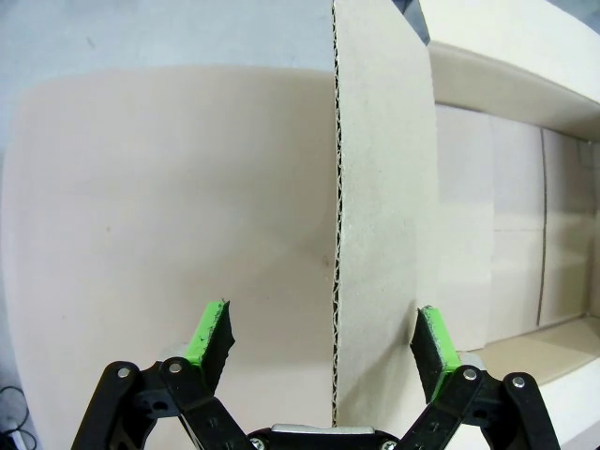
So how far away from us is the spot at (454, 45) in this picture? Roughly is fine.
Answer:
Approximately 8 inches
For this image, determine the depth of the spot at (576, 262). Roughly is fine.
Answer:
Approximately 14 inches
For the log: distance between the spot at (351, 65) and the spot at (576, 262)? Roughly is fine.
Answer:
Approximately 17 inches
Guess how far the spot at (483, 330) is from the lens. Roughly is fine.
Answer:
Approximately 13 inches
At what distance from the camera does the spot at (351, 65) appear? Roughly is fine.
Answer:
Approximately 5 inches
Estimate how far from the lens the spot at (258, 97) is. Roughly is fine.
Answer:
Approximately 11 inches
